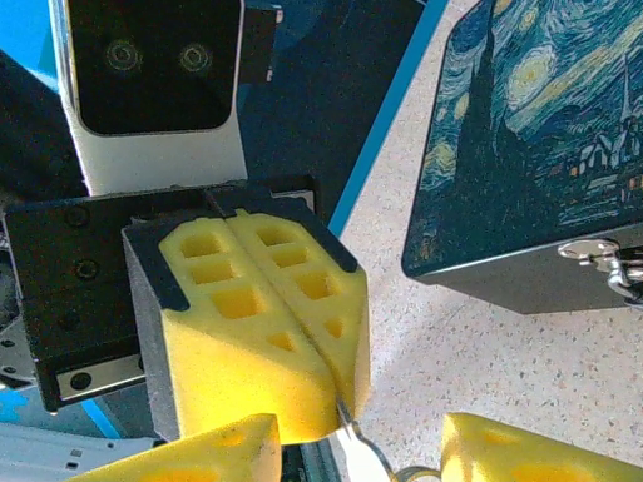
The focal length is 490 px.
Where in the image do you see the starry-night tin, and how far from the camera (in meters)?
[577,114], 0.185 meters

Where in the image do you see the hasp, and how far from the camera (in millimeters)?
(583, 252), 171 millimeters

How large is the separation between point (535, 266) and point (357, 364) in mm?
131

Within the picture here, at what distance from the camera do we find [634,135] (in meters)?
0.157

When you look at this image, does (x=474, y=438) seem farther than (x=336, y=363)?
No

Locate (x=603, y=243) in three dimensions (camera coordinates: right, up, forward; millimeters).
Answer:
(96, -1, 160)

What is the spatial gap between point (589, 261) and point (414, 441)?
228mm

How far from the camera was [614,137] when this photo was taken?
164 mm

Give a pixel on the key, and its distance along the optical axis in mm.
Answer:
[354,442], 93 mm

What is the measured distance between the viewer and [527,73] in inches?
8.92

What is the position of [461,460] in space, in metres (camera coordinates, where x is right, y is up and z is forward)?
(0.022, -0.034, 0.074)

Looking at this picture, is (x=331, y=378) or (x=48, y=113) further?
(x=48, y=113)

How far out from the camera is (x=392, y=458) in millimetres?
368

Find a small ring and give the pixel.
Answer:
(409, 473)

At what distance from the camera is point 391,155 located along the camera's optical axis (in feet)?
1.903

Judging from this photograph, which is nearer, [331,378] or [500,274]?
[331,378]

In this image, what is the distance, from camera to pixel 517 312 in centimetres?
28.9

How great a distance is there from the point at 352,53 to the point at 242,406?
651mm

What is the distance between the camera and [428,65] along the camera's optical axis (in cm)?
57.0

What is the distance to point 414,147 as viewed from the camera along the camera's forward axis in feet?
1.723

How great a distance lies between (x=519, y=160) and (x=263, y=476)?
17.8cm
